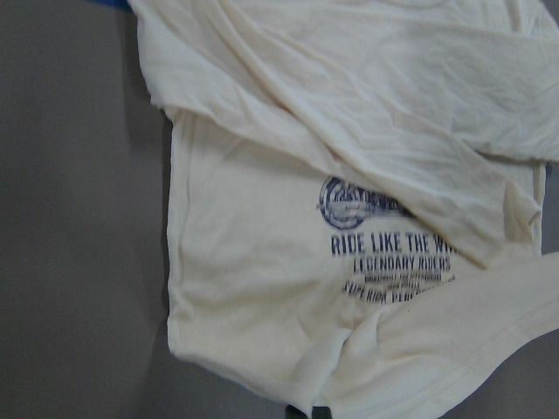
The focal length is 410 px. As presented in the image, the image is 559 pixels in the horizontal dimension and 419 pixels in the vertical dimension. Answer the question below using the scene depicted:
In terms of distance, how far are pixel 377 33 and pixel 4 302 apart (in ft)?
1.249

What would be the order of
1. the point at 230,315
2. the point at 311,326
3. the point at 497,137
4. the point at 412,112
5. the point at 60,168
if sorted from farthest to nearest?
the point at 497,137, the point at 412,112, the point at 311,326, the point at 230,315, the point at 60,168

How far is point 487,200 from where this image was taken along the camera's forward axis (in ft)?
1.413

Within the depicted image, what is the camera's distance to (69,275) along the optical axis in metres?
0.284

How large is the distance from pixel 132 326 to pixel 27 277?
78 mm

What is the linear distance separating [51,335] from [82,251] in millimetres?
59

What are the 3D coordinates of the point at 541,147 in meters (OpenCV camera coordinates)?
(0.297, -0.074, 0.461)

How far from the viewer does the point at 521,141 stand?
1.485 feet

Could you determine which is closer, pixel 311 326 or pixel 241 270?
pixel 241 270

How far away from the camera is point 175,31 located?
0.314 metres

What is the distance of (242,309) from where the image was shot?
322mm

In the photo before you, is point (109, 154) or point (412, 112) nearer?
point (109, 154)

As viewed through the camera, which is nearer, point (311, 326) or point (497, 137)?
point (311, 326)

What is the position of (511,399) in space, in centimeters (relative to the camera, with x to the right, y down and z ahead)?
(24.4, 19.8, 42.6)

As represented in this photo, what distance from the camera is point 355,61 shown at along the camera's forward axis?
376 mm

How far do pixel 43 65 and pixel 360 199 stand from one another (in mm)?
271

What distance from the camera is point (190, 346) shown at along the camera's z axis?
30.7 centimetres

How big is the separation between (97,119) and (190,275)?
134 mm

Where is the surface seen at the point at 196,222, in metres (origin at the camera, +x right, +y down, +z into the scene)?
(-0.065, 0.008, 0.314)

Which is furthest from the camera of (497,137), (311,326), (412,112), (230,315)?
(497,137)

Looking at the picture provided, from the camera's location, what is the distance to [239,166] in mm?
332

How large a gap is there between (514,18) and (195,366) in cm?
49.7

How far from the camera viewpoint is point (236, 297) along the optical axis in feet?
1.044
